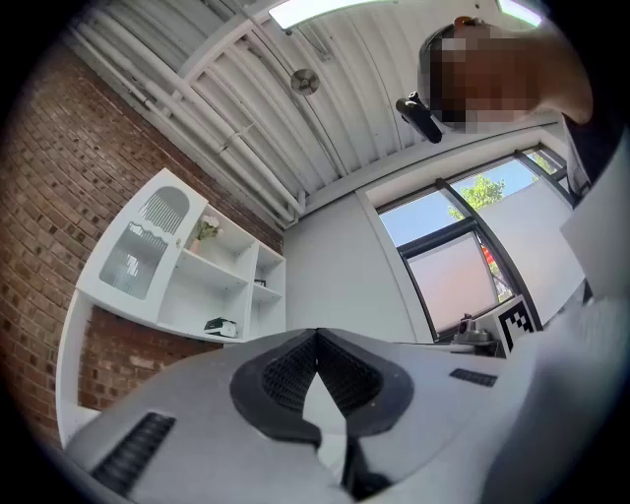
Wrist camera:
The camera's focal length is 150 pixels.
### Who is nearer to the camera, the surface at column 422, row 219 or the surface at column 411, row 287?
the surface at column 411, row 287

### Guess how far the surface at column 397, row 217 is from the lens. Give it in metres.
about 1.69 meters

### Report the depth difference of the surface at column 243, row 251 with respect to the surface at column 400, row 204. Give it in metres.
about -0.64 meters

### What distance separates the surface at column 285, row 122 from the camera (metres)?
about 1.20 meters

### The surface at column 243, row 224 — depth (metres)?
about 1.44 meters

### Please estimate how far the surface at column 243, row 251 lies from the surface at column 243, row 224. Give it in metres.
about 0.50 meters

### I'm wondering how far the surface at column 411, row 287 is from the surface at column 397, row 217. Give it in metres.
about 1.07 meters

